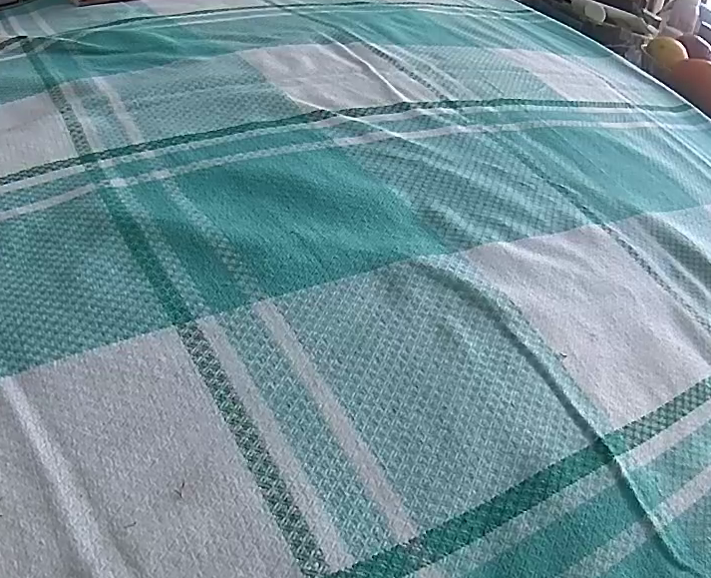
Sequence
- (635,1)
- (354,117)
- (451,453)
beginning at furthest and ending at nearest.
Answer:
(635,1) > (354,117) > (451,453)

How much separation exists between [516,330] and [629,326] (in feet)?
0.155

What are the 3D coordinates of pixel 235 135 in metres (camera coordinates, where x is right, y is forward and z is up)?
(-0.044, 0.234, 0.061)

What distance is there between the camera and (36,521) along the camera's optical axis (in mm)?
104

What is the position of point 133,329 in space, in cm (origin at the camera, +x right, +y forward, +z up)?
(-5.6, 14.9, -1.0)

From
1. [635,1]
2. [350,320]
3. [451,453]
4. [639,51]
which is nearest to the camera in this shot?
[451,453]

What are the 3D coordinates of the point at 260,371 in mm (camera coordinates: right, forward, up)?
(-23, 146, -20)

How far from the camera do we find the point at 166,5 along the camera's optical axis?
1.228 feet

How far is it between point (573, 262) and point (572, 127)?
132mm

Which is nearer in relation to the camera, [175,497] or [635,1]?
[175,497]

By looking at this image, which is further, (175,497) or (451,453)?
(451,453)

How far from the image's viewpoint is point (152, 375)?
0.139 metres

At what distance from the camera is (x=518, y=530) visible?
0.126 m

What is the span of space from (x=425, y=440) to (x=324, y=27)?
0.294m

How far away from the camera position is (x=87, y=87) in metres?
0.256

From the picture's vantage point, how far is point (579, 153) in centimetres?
28.5

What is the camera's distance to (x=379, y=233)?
0.198 meters

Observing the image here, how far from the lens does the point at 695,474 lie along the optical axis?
0.486ft

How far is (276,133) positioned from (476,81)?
143mm

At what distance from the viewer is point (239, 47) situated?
12.26 inches

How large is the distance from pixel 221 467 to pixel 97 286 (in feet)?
0.224

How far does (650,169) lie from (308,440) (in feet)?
0.840
